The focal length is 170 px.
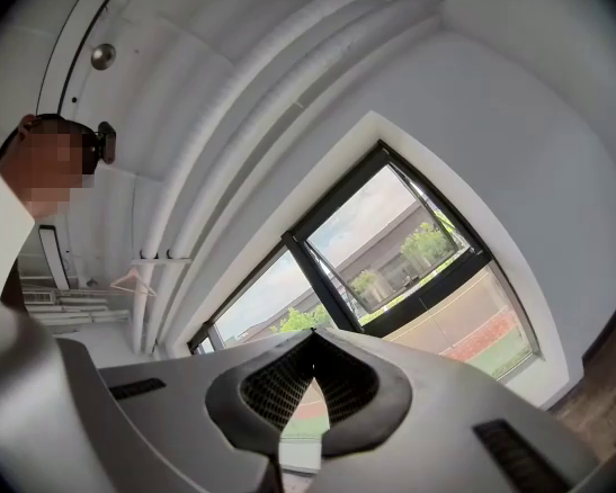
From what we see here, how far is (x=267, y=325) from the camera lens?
1416mm

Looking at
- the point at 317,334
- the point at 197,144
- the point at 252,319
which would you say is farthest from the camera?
the point at 252,319

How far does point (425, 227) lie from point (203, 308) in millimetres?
1947

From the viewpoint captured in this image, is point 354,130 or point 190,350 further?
point 190,350

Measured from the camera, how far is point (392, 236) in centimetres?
100.9

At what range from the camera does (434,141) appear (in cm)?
52.7

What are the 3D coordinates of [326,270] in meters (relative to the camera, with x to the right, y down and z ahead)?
(0.121, 0.164, 1.131)

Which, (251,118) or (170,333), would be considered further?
(170,333)

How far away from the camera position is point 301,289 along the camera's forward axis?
1236 millimetres

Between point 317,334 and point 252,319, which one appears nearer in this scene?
point 317,334

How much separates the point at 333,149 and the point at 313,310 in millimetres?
1035

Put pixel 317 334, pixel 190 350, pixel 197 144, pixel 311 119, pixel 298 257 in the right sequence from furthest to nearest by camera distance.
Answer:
1. pixel 190 350
2. pixel 298 257
3. pixel 311 119
4. pixel 197 144
5. pixel 317 334

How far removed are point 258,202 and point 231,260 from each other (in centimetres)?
44.3

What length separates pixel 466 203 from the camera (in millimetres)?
558

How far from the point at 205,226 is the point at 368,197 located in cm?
108.8

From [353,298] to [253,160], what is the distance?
3.412ft

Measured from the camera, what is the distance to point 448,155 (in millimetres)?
501

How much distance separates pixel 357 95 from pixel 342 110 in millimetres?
125

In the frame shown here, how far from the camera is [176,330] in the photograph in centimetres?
174.2

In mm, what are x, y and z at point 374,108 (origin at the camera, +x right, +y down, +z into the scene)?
(316, -666, 651)

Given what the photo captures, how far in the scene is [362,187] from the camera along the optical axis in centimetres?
101.6

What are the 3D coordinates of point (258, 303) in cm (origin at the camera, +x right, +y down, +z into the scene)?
(-44.8, 51.3, 146.4)

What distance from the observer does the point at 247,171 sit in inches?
35.60
